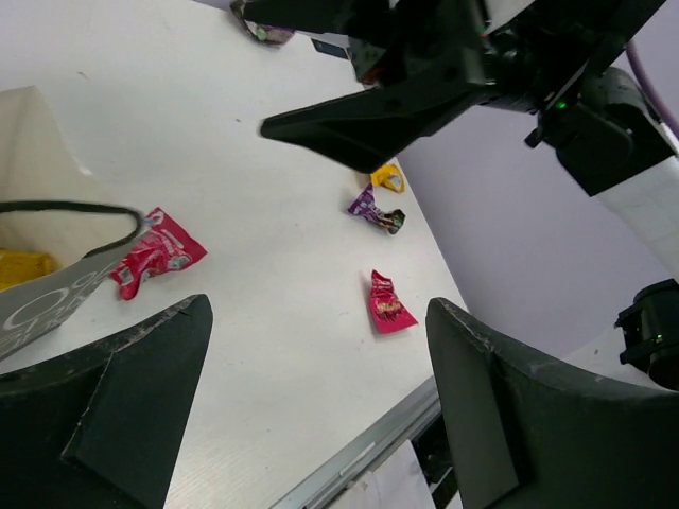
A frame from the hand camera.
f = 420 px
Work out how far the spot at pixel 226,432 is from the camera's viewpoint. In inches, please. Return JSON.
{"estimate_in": 17.2}
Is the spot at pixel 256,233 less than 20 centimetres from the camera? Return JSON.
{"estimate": false}
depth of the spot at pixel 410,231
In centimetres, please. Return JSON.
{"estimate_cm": 82.0}
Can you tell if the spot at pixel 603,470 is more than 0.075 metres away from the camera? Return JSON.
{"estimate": false}
